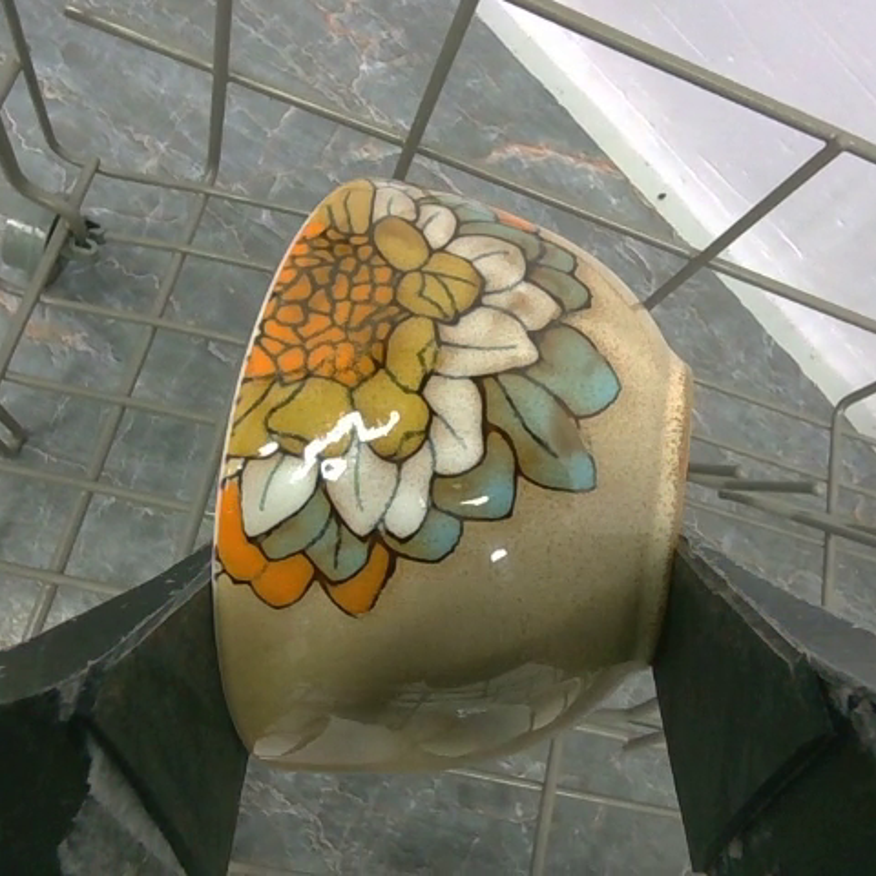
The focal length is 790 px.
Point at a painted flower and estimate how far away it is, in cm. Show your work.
Pixel: (424, 382)
Edge pixels: (244, 371), (594, 460)
Apparent size = √((594 − 244)² + (460 − 371)²) = 361 px
True size ≈ 5.0 cm
Depth = focal length × true size ÷ apparent size = 790 × 5.0 ÷ 361 = 10.9 cm
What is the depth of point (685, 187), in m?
0.429
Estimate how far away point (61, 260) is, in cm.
29.1
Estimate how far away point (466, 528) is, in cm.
10.5
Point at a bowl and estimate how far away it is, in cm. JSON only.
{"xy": [451, 475], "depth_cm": 10.5}
